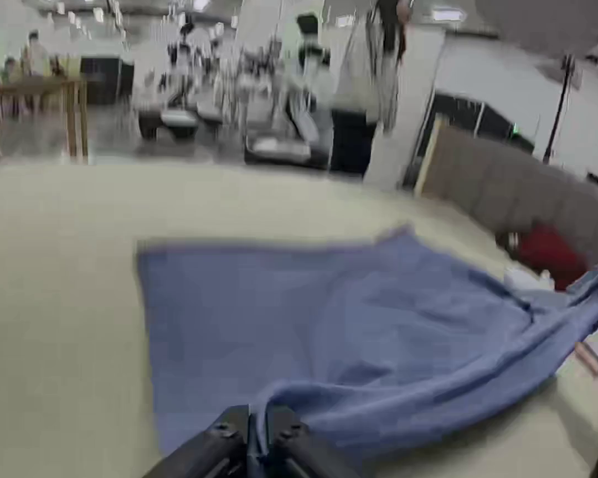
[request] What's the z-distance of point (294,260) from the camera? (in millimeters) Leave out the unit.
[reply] 468
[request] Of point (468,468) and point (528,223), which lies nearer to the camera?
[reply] point (468,468)
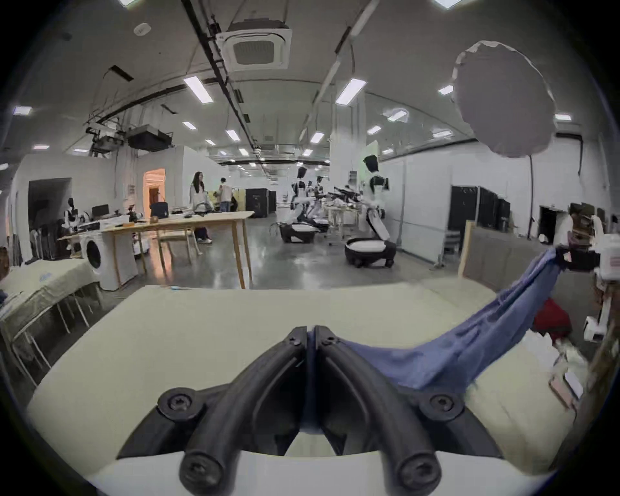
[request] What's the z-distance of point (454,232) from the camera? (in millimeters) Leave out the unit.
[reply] 3119
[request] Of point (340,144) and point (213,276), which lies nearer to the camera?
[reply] point (213,276)
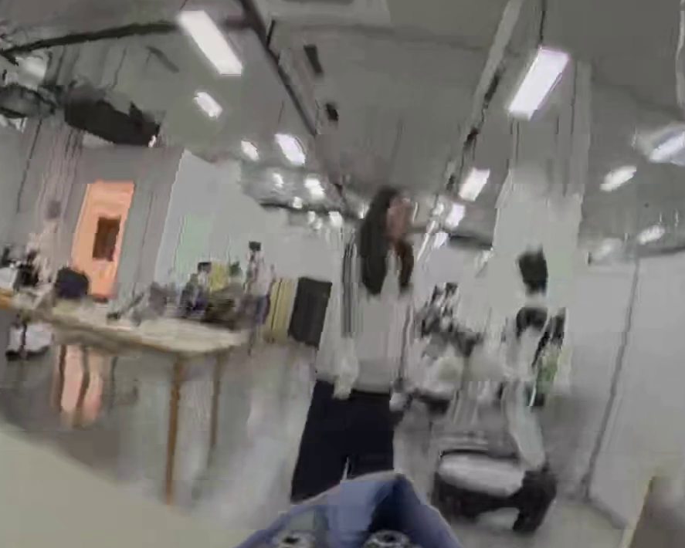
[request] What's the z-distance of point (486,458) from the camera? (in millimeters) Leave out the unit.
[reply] 2234
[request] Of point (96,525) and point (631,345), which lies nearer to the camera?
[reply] point (96,525)
